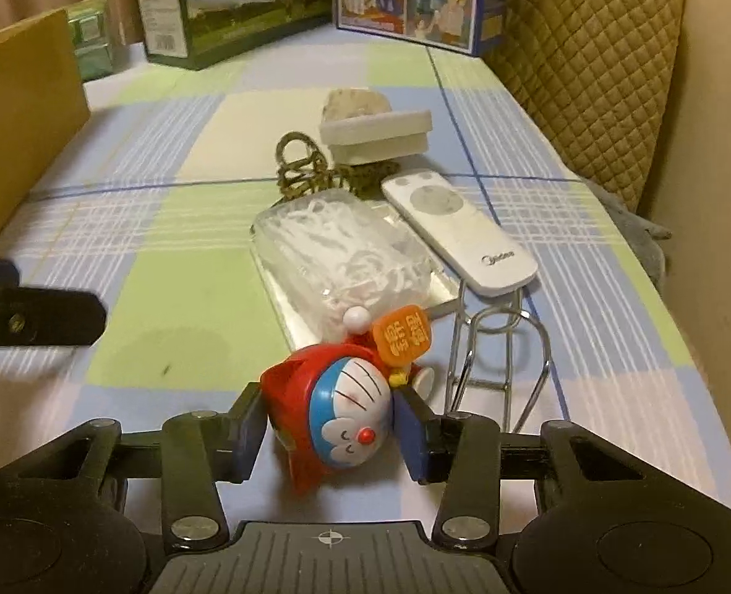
1. How far into the scene is point 362,391, counting from the camera? Use a full sentence.
The distance between the camera and point 362,391 comes out to 0.129m.
2. Find the distance between point 88,492 and the camera. Tell me briefly.
From the lens, point 88,492 is about 0.058m away.
3. What's farther from the viewpoint: point 7,280 or point 546,261? Use a full sentence.
Of point 7,280 and point 546,261, the camera is farther from point 546,261.
4. i need the depth for point 658,458
Use a full sentence.
The distance between the camera and point 658,458 comes out to 0.168m.
5. How far is point 224,491 from me, looking through this camera? Tell me briefly.
The distance from the camera to point 224,491 is 0.161m.
6. Point 7,280 to point 362,391, how far? Use a full sentence.
A straight line from point 7,280 to point 362,391 would be 0.161m long.
7. Could you estimate how far point 132,518 is from the camera? Tell me briefly.
The z-distance from the camera to point 132,518 is 0.147m.
